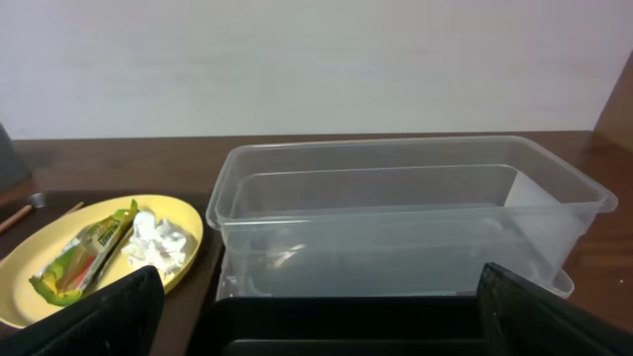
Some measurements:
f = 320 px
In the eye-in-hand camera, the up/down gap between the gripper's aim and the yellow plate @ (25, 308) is 15.1 centimetres down.
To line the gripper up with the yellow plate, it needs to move 25.5 centimetres to the left.
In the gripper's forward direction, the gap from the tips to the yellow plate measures 13.3 centimetres.
